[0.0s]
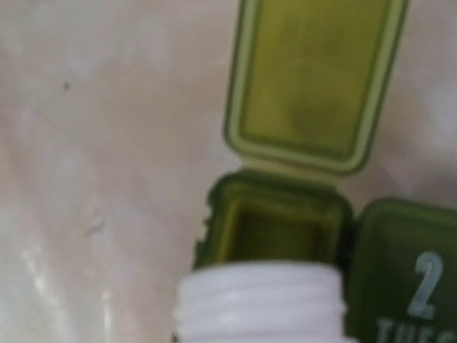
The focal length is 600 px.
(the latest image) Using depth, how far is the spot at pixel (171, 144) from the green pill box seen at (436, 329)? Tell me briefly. ~7.4 centimetres
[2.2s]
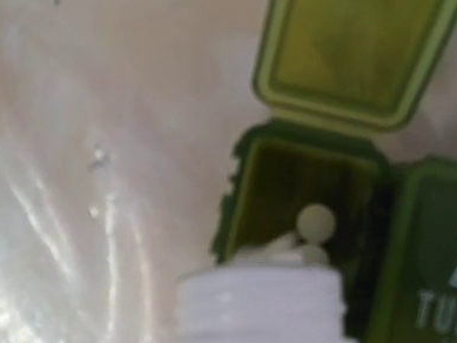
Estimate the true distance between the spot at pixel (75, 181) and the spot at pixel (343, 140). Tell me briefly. The distance is about 6.0 centimetres.
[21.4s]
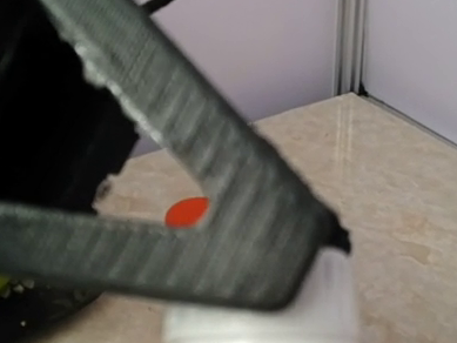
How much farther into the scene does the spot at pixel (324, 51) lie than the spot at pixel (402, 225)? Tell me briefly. It's 30.3 centimetres farther away.
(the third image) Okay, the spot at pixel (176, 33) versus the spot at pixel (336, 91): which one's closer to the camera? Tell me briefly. The spot at pixel (176, 33).
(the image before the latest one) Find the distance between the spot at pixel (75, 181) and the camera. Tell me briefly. Somewhere near 13.0 centimetres.
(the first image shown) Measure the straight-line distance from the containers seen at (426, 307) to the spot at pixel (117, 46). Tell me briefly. Close to 9.7 centimetres.
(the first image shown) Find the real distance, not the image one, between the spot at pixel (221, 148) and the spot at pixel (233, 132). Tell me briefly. ~2.5 centimetres
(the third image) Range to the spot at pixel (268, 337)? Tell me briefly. The depth is 7.4 centimetres.
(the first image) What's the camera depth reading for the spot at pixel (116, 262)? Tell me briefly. That's 13.9 centimetres.
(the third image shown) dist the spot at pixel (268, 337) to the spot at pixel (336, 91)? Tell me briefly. Roughly 92.4 centimetres.
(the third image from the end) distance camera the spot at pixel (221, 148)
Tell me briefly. About 14.1 centimetres from the camera.
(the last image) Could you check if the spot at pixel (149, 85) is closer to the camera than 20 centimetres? yes
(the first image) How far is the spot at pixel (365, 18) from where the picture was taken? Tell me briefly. About 10.0 centimetres from the camera.
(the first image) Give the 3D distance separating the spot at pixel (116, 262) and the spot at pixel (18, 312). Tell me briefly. Best guess: 2.8 centimetres.
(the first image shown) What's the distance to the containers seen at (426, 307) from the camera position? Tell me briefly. 10.1 centimetres from the camera.
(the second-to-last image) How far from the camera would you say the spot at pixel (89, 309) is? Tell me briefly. Looks like 13.2 centimetres.
